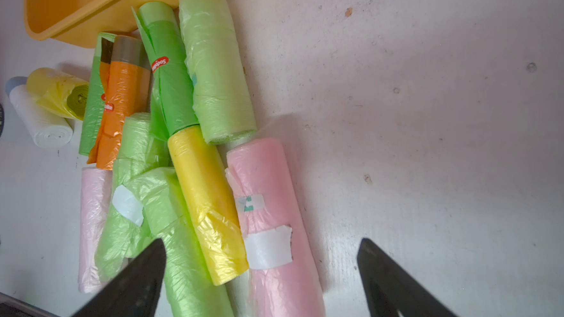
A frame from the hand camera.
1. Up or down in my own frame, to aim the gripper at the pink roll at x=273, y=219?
down
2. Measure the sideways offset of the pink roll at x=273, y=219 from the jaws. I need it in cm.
0.8 centimetres to the right
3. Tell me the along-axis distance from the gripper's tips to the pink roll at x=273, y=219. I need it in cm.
5.6 centimetres
